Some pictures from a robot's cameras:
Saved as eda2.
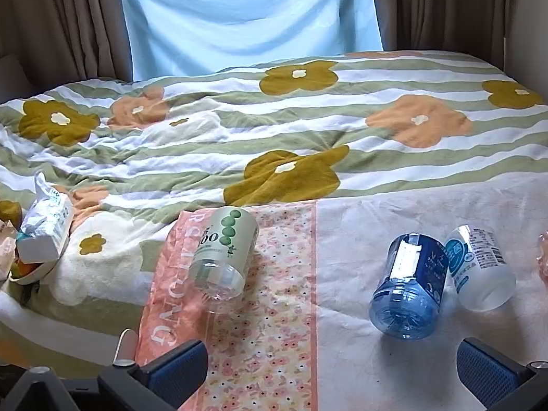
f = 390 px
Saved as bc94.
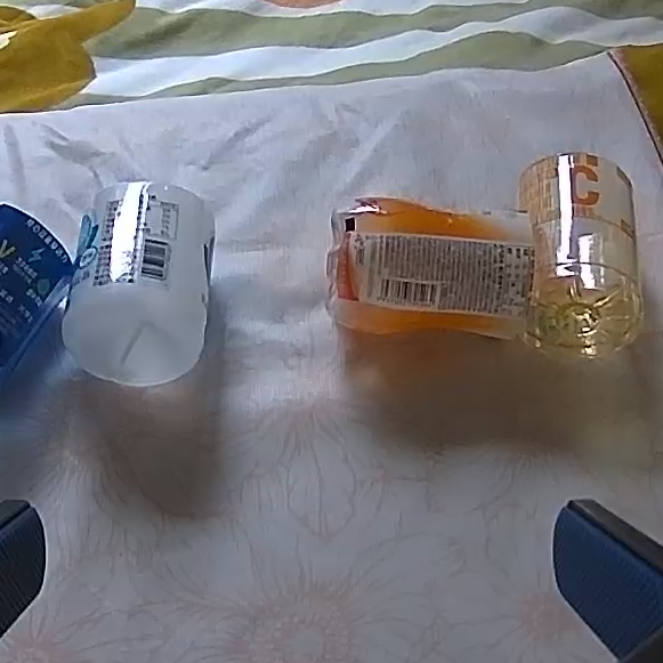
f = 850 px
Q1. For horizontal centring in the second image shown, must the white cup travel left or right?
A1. Right

